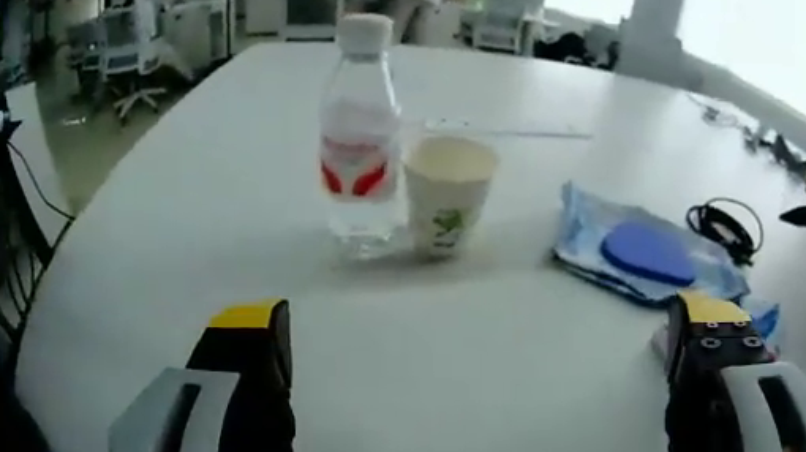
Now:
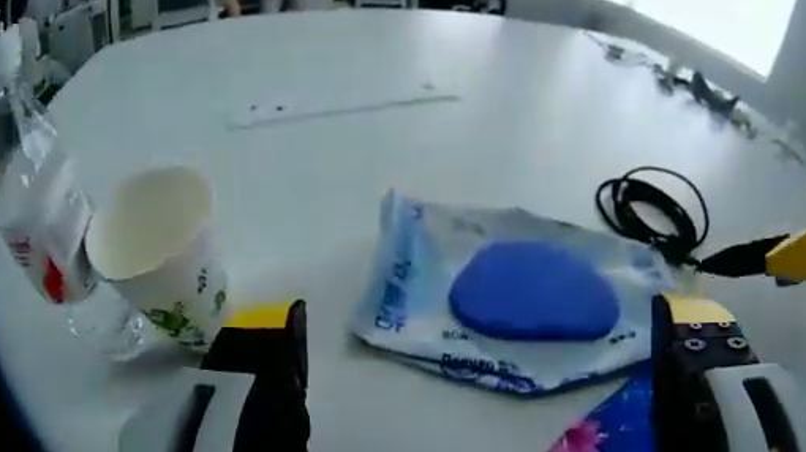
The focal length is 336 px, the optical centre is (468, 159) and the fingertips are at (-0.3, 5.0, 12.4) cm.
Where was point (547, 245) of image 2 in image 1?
[657, 230]
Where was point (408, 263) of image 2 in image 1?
[579, 222]
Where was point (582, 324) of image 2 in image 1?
[675, 275]
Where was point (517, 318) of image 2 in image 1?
[638, 262]
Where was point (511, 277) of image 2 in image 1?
[635, 241]
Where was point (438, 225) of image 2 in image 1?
[593, 206]
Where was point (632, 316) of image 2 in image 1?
[705, 279]
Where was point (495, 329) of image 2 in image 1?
[627, 265]
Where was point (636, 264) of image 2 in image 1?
[710, 254]
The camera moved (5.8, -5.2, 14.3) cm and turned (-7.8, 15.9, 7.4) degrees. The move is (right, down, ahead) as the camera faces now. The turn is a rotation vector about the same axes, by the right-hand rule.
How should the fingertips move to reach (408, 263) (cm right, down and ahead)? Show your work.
Match in image 1: (579, 222)
Lens distortion: small
With the camera's turn undone = (579, 222) rotated by (7.8, -15.9, -7.4) degrees = (485, 165)
Disparity in y = 165 - 263 = -98 px
Pixels from centre = 165 - 159 = 6 px
Depth = (focal length * move down - pixels from centre * move ahead) / disparity = (336 * (-5.2) - 6 * 14.3) / (-98) = (-1747.2 - 85.8) / (-98) = -1833 / (-98) = 18.7 cm
Right of the camera ≈ -3.5 cm
Down from the camera ≈ 6.1 cm
Offset = (right, down, depth) - fingertips = (-3.5, 6.1, 18.7) - (-0.3, 5.0, 12.4) = (-3.2, 1.1, 6.3) cm
If I closed now, would that point be between the fingertips? no
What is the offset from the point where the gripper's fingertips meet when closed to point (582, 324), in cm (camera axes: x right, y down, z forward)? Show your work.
Match in image 1: (675, 275)
Lens distortion: large, but it has little effect on this depth
With the camera's turn undone = (675, 275) rotated by (7.8, -15.9, -7.4) degrees = (567, 197)
Disparity in y = 197 - 324 = -127 px
Pixels from centre = 197 - 159 = 38 px
Depth = (focal length * move down - pixels from centre * move ahead) / disparity = (336 * (-5.2) - 38 * 14.3) / (-127) = (-1747.2 - 543.4) / (-127) = -2290.6 / (-127) = 18.0 cm
Right of the camera ≈ 7.0 cm
Down from the camera ≈ 10.2 cm
Offset = (right, down, depth) - fingertips = (7.0, 10.2, 18.0) - (-0.3, 5.0, 12.4) = (7.3, 5.2, 5.6) cm
If I closed now, would that point be between the fingertips? no
